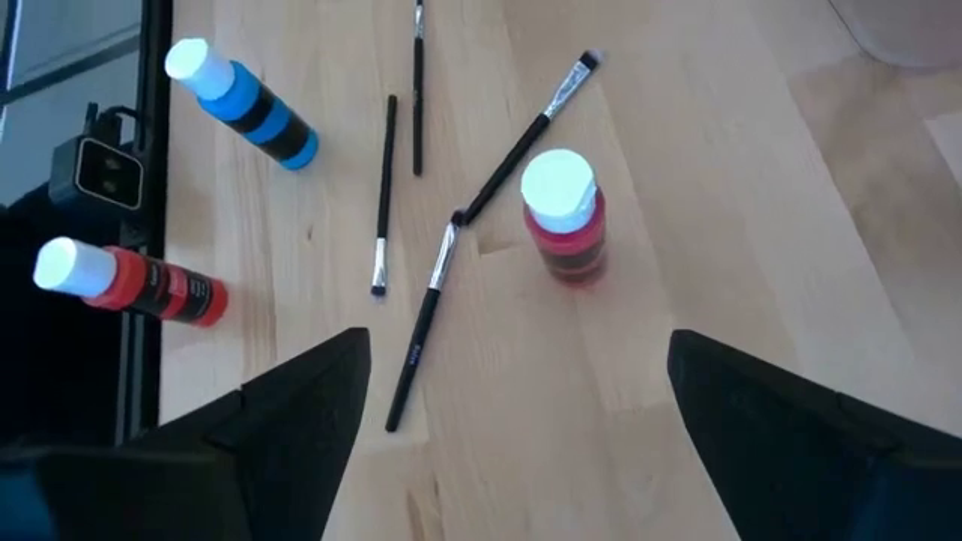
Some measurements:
<question>In a mirror-image copy of this photo, is the white cap at (75,269) to the right or left of the blue bottle at (232,92)?
[a] right
[b] left</question>
<answer>a</answer>
<question>To set a block down between the white cap at (75,269) and the blue bottle at (232,92) in the image, which side of the blue bottle at (232,92) should it go on, left or right?
[a] right
[b] left</question>
<answer>b</answer>
